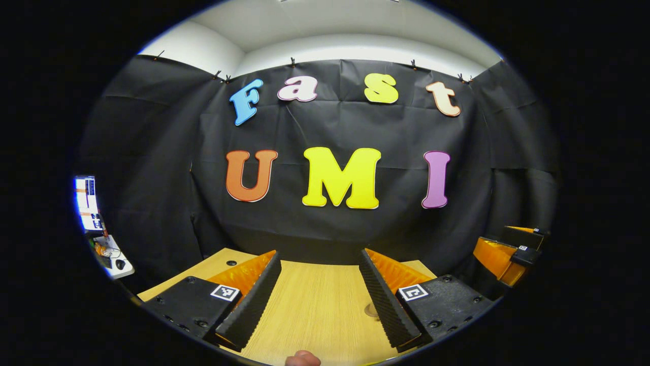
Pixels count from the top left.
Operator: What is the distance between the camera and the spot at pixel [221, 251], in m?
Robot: The depth is 0.665 metres.
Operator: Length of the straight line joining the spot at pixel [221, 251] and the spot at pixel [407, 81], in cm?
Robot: Roughly 160.4 centimetres.
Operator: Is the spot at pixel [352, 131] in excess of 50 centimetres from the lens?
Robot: yes
